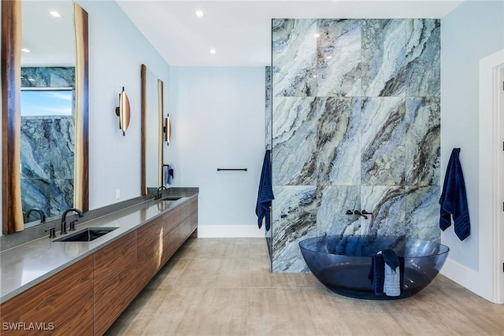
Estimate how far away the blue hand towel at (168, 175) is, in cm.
545.7
